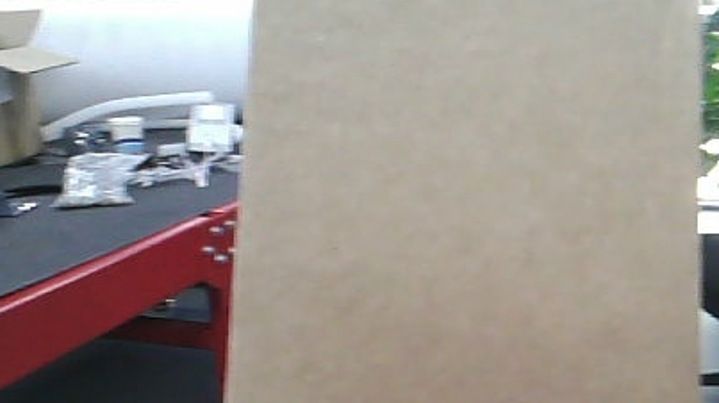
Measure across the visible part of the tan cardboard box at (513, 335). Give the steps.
Physical span ≈ 4.5 cm
Opposite edges: (232, 335), (696, 335)
Span in pixels = 696 − 232 = 464 px
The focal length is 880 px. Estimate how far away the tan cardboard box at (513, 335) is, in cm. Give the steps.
Distance = focal length × physical span ÷ span in pixels = 880 × 4.5 ÷ 464 = 8.5 cm
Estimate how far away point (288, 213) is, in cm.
8.8
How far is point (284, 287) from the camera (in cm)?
8.7
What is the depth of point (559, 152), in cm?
8.8
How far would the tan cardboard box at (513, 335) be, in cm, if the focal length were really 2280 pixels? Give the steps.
Distance = focal length × physical span ÷ span in pixels = 2280 × 4.5 ÷ 464 = 22.1 cm
